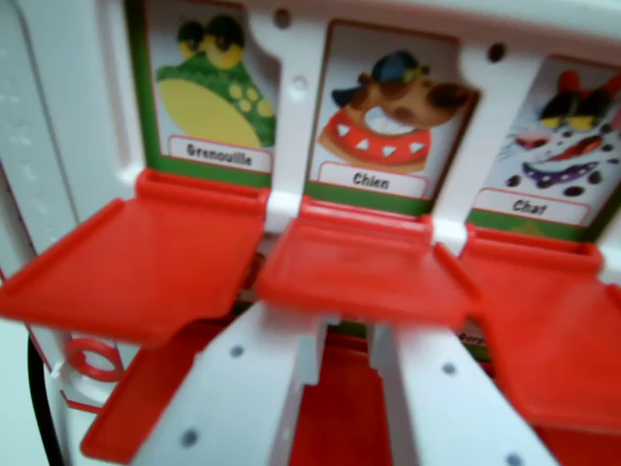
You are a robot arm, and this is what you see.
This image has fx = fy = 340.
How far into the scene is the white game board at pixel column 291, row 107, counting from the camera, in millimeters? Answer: 56 mm.
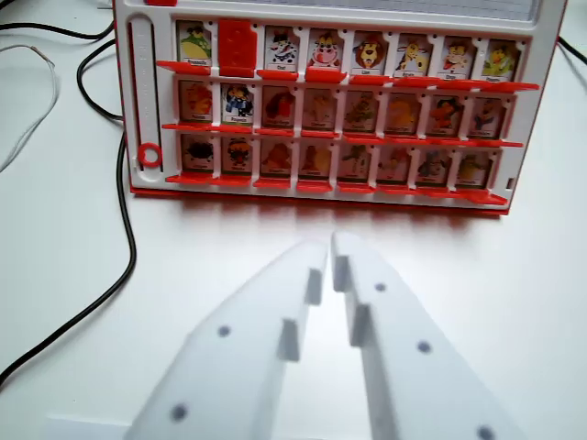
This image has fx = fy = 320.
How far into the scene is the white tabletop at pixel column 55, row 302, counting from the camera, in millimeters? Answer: 220 mm.
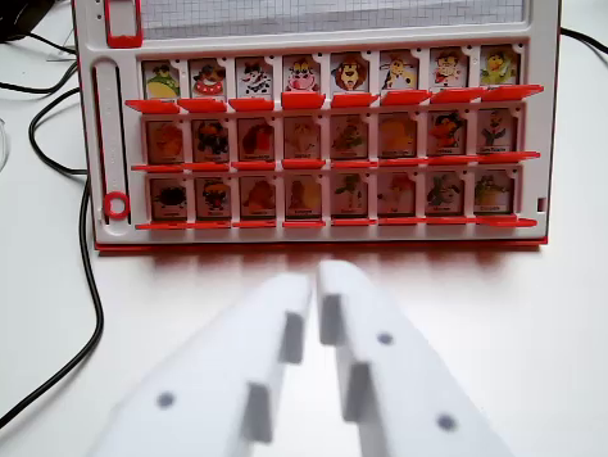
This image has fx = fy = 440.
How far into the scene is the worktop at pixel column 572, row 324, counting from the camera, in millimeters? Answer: 278 mm.
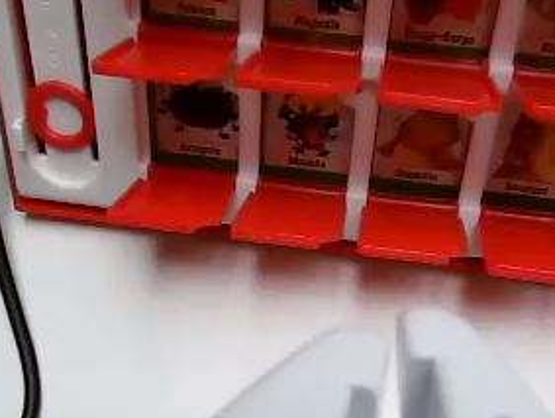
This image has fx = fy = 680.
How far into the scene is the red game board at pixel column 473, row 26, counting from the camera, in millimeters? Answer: 168 mm.
